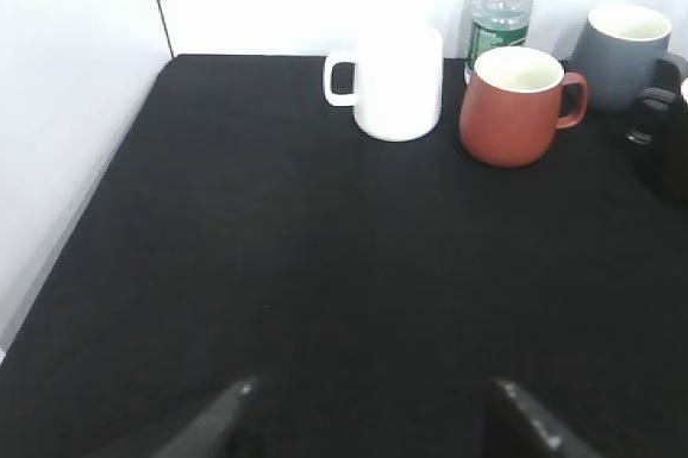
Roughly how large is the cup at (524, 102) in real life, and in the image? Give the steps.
Physical span ~ 10.6 cm
Edge pixels: (505, 165), (541, 51)
Span in pixels = sqrt((541 - 505)**2 + (165 - 51)**2) = 120 px
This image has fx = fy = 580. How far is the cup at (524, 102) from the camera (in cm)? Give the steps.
Depth = focal length * physical span / span in pixels = 580 * 10.6 / 120 = 51.2 cm
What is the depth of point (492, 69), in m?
0.541
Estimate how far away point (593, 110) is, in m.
0.602
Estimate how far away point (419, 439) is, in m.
0.362
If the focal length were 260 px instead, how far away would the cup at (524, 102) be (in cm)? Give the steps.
Depth = focal length * physical span / span in pixels = 260 * 10.6 / 120 = 23.0 cm
